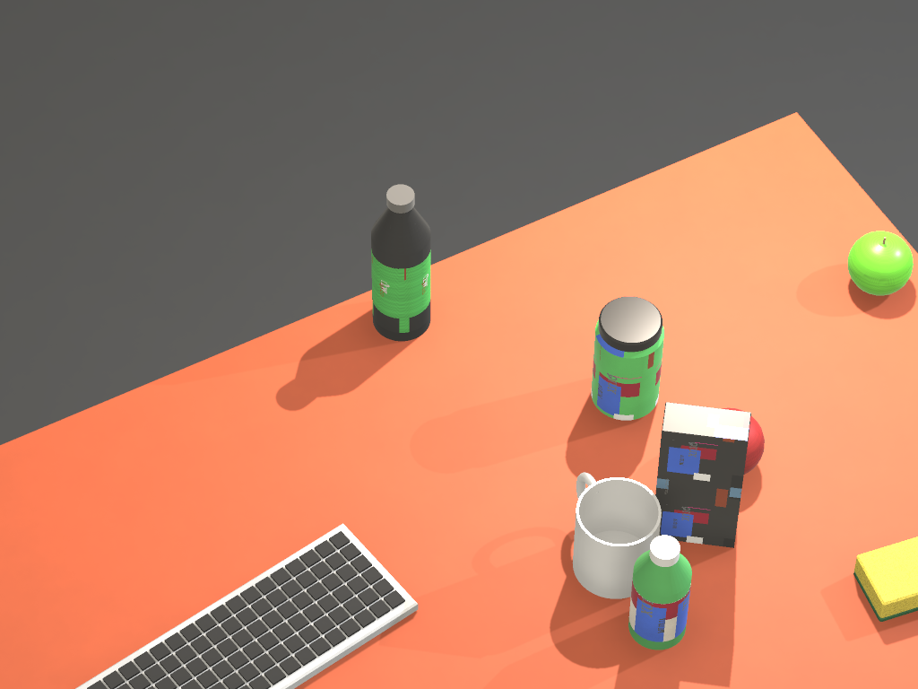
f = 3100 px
* **the bottle near (401, 268) depth:** 3.35 m
* **the mug near (612, 532) distance to camera:** 3.28 m
* **est. distance the mug near (612, 532) to the jar near (627, 358):** 0.18 m
* **estimated depth of the jar near (627, 358):** 3.29 m
* **nearer the camera, the spot at pixel (76, 369) or the box near (701, 473):** the box near (701, 473)
* **depth of the spot at pixel (566, 509):** 3.31 m
* **Euclidean distance the box near (701, 473) to the bottle near (401, 268):** 0.41 m
* **the spot at pixel (878, 276) observed depth:** 3.45 m
